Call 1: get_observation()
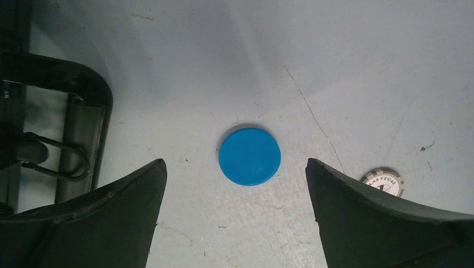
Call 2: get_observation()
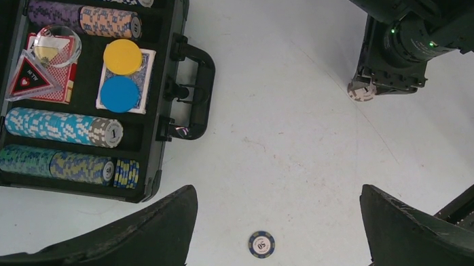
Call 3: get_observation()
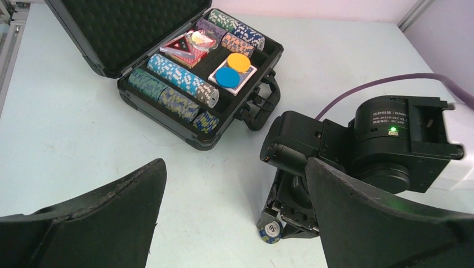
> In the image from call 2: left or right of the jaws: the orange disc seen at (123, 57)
left
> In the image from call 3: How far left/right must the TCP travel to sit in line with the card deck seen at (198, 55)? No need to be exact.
left: 8 centimeters
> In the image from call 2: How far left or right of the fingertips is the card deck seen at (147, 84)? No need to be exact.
left: 18 centimeters
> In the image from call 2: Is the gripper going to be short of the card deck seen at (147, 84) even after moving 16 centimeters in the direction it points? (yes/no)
yes
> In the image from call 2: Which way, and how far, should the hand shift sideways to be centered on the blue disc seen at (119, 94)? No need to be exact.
left: 22 centimeters
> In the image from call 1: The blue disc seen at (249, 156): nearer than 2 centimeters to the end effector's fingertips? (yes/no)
no
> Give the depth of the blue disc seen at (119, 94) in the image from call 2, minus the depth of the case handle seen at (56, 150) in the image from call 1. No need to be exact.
22 centimeters
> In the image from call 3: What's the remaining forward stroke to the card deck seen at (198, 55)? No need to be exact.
~36 centimeters
